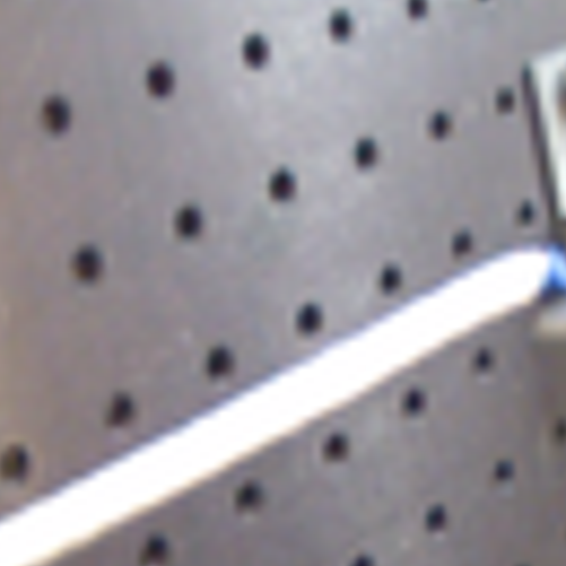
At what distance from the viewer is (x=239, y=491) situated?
0.219 meters

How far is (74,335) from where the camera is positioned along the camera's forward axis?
0.192 meters

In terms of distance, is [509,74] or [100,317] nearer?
[100,317]

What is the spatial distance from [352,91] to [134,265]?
0.066 meters

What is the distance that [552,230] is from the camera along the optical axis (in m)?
0.261

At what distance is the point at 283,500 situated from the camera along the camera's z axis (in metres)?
0.216

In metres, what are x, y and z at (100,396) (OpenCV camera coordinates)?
(-0.039, 0.018, 0.195)

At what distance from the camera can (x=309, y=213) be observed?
0.221m

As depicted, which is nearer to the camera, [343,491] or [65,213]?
[65,213]

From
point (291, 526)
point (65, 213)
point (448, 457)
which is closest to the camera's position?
point (65, 213)

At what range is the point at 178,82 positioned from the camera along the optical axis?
0.672 feet

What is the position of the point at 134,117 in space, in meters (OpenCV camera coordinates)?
(-0.033, -0.027, 0.200)

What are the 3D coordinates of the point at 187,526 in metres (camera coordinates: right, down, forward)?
(-0.022, 0.041, 0.203)

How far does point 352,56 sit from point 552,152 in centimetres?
6.9

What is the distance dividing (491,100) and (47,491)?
0.144 metres

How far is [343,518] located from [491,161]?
0.086 m

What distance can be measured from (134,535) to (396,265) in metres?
0.085

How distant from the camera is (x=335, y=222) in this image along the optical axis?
8.83 inches

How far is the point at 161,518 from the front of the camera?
0.201 m

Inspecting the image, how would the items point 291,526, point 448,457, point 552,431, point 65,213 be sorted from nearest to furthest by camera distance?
point 65,213 < point 291,526 < point 448,457 < point 552,431

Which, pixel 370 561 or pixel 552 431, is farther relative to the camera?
pixel 552 431

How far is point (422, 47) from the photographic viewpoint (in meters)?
0.238

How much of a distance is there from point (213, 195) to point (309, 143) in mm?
27
